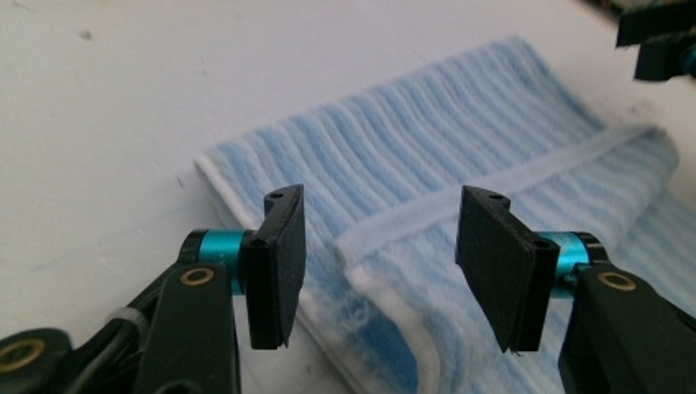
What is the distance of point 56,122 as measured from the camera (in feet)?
0.480

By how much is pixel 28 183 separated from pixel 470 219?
154mm

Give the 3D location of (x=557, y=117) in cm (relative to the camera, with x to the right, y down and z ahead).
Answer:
(14.4, -5.5, 24.3)

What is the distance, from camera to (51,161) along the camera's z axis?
0.136 m

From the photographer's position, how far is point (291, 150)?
0.542ft

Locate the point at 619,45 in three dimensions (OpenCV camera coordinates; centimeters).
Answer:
(18.0, -10.1, 23.4)

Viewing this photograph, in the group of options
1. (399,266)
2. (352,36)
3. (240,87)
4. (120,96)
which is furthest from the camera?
(352,36)

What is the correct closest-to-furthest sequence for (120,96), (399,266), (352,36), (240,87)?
(399,266)
(120,96)
(240,87)
(352,36)

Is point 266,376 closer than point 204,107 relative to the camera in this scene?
Yes

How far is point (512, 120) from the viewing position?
22.9 centimetres

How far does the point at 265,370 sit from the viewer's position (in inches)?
4.60

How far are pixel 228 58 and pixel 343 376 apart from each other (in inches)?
6.76

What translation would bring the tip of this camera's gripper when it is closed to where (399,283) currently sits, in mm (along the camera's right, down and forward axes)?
(9, 24, 16)

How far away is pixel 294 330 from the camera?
0.121 meters

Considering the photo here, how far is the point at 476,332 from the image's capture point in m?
0.118

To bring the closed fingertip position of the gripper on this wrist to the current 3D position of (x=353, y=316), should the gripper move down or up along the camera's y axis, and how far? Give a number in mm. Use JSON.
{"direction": "down", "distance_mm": 31}

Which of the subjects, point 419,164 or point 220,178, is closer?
point 220,178

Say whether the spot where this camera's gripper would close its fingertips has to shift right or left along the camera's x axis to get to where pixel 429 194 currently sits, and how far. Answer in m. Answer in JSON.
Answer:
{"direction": "right", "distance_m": 0.030}

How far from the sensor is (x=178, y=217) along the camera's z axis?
0.138m

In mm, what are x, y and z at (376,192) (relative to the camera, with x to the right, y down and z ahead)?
(13, -2, 167)

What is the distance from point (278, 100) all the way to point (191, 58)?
5.2 centimetres

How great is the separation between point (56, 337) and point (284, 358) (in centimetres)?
7.7

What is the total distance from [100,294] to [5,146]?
0.073 meters

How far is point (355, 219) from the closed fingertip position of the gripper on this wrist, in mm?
42

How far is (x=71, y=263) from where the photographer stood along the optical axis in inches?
4.67

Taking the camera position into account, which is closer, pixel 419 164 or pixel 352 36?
pixel 419 164

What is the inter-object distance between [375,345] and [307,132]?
10.3 cm
